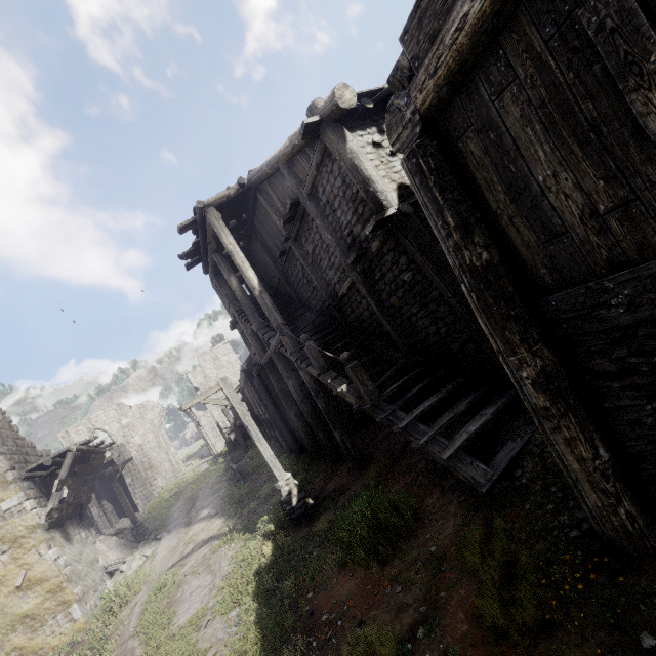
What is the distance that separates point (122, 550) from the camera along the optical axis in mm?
16750

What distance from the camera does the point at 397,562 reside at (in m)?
5.43

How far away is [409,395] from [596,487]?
441 centimetres

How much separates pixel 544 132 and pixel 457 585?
5.17m

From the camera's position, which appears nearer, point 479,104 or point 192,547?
point 479,104

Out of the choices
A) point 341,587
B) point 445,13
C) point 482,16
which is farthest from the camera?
point 341,587

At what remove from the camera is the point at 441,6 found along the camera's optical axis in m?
2.74

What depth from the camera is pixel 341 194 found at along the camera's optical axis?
27.9 ft

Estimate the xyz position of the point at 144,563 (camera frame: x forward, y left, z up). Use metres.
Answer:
(15.20, 8.53, -10.90)

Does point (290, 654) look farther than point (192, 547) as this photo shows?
No

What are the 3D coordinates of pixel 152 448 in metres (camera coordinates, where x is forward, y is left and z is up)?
(35.12, 18.82, -12.90)

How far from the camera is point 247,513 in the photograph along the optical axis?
518 inches

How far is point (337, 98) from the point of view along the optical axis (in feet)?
23.0

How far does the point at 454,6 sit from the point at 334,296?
8.50 metres

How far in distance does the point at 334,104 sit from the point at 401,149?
14.9 feet

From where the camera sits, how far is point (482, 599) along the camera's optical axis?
3.63 meters

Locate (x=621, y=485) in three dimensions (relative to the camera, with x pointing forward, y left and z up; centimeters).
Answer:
(310, -278, -149)

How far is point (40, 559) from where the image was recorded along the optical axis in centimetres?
1209

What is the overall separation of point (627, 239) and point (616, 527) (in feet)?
9.07

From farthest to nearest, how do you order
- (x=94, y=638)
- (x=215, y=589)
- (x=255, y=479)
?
(x=255, y=479) > (x=94, y=638) > (x=215, y=589)

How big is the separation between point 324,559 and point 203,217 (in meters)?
11.3

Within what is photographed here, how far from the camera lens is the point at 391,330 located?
360 inches

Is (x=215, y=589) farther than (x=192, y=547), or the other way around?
(x=192, y=547)
